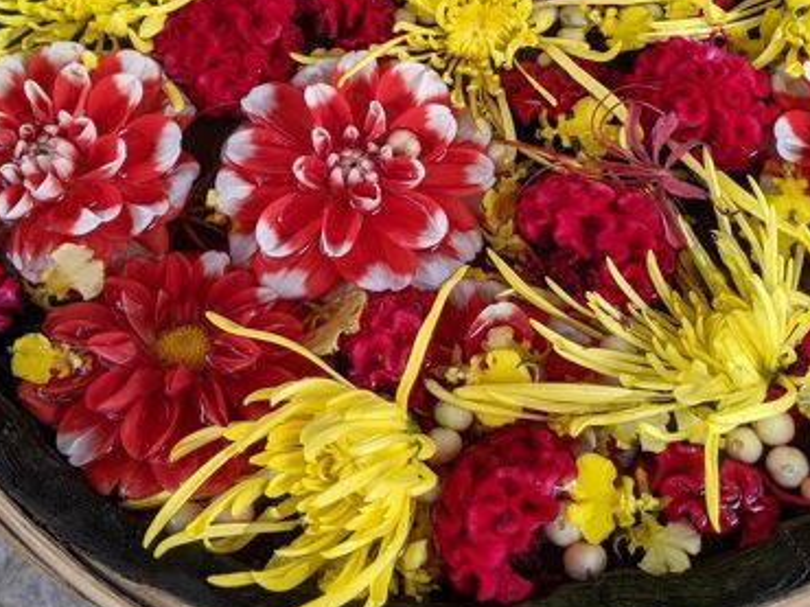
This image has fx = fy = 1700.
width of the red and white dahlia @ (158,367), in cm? 8.9
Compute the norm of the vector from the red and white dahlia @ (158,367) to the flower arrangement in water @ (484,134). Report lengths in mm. 148
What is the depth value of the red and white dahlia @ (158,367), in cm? 59.2
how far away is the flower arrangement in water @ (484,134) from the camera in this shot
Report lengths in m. 0.637
